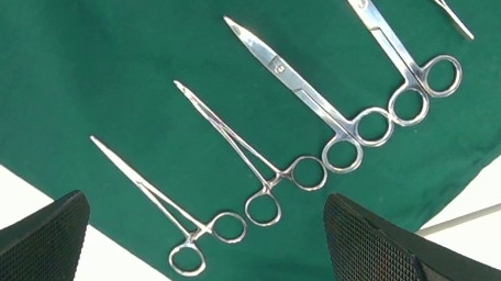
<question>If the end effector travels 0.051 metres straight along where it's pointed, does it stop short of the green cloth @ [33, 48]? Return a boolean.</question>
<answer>True</answer>
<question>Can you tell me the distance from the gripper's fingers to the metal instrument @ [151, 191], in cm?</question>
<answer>14.7 centimetres, roughly.</answer>
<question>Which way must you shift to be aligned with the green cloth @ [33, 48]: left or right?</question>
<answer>The answer is left.</answer>
